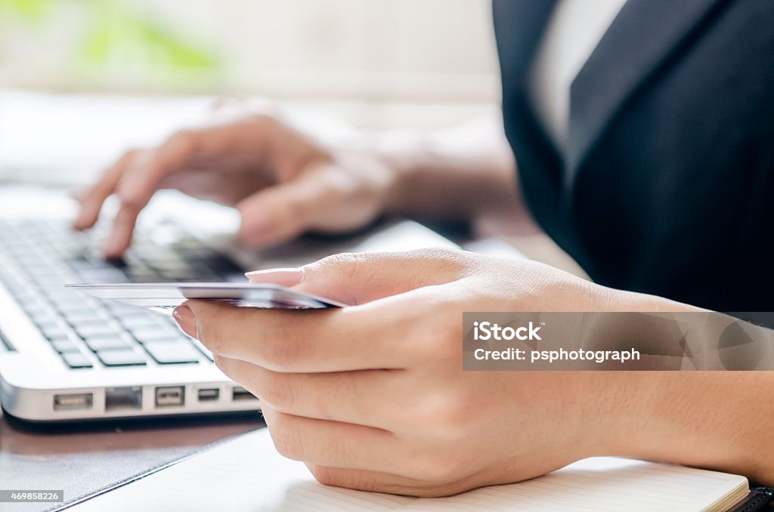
### I want the one farther from the camera, the keyboard key at pixel 171,352 or the white credit card at pixel 204,291.
The keyboard key.

### How far does the camera sit from point 559,405?
0.38 metres.

### What depth would a depth sensor at the camera report for point 592,340?
0.39 metres.

### Find the depth of point 176,384.
0.42 metres.

### What's the depth to point 704,394?
0.40 metres.

### What is the direct line distance between the white credit card at pixel 204,291 and the keyboard key at pixel 171,352?
0.10 metres.

### Next, the distance between point 592,340 and point 704,394.
0.05 metres.

